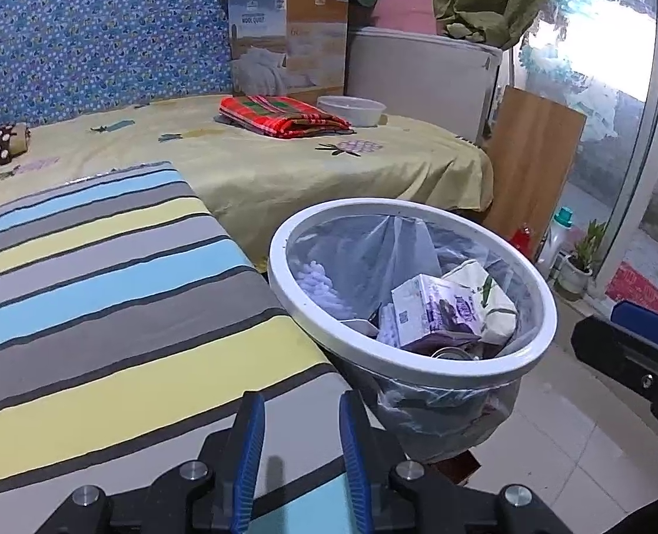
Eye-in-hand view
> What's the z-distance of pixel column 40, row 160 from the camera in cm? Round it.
70 cm.
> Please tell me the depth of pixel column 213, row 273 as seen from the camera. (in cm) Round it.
24 cm.
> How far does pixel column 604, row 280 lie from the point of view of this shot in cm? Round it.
91 cm.
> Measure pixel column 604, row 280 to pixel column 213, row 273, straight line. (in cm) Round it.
117 cm.
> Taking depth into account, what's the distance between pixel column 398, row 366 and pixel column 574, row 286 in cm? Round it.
104 cm.
